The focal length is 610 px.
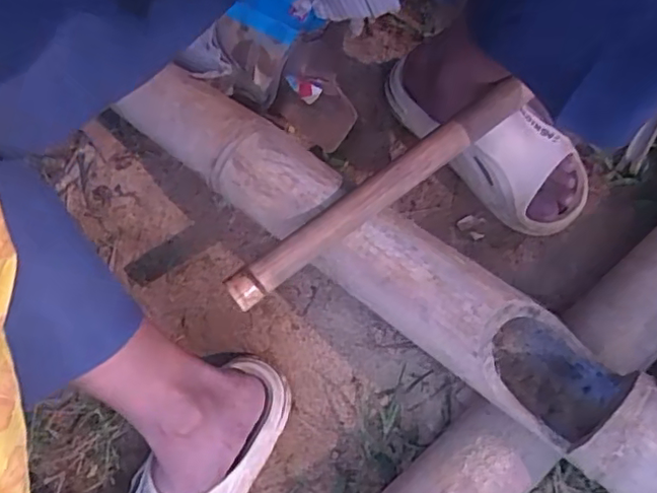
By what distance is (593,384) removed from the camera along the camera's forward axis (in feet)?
1.752

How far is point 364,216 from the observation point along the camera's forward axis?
0.536m

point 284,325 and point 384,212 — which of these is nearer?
point 384,212

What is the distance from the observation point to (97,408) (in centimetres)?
65.3

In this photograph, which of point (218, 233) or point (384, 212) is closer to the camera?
point (384, 212)

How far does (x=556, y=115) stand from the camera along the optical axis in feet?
1.609

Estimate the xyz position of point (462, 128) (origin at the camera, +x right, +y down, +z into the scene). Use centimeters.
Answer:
(12.5, -11.0, 56.5)

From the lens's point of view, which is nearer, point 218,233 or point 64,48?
point 64,48

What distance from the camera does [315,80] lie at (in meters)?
0.598

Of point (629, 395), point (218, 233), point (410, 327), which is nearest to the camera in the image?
point (629, 395)

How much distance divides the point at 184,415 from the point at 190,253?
0.226 metres

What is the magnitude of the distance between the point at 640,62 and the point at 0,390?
468mm

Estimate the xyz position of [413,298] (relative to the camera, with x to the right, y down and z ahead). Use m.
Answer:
(0.072, 0.045, 0.521)

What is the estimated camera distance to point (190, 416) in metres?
0.536

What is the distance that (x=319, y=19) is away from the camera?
595 millimetres

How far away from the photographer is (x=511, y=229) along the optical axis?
0.681 metres

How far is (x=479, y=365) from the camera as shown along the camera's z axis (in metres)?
0.497

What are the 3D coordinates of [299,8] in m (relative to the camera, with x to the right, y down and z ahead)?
(-0.028, -0.228, 0.585)

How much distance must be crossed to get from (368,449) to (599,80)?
40.2cm

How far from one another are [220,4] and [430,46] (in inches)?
9.17

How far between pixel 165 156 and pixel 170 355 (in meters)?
0.284

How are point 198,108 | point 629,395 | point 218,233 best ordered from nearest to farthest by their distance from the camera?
point 629,395 < point 198,108 < point 218,233

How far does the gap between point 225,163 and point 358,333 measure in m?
0.233
